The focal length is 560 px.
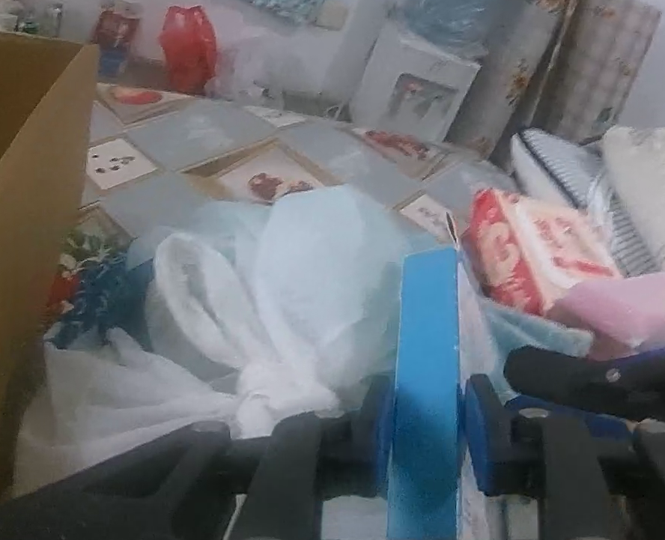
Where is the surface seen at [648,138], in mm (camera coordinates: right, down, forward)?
(374, -159, 581)

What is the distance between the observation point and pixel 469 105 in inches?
69.70

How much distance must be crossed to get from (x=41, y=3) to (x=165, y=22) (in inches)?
19.74

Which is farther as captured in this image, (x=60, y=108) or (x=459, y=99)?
(x=459, y=99)

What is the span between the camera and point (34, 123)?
0.225 metres

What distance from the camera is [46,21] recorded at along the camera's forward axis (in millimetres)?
1516

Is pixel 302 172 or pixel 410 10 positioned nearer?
pixel 302 172

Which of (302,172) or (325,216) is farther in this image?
(302,172)

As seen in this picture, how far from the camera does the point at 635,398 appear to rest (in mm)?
154

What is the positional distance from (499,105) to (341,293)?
171.2 cm

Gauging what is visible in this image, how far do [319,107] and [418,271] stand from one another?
1.758 metres

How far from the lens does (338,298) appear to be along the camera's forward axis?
21.3cm

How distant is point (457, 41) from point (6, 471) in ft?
5.458

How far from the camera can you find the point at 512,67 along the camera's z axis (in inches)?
65.74

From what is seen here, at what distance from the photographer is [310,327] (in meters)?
0.202

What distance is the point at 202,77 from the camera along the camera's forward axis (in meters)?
1.628

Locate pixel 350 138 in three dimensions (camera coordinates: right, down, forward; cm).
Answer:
(1.7, -14.2, 59.9)

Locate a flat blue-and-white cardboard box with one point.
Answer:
(425, 392)
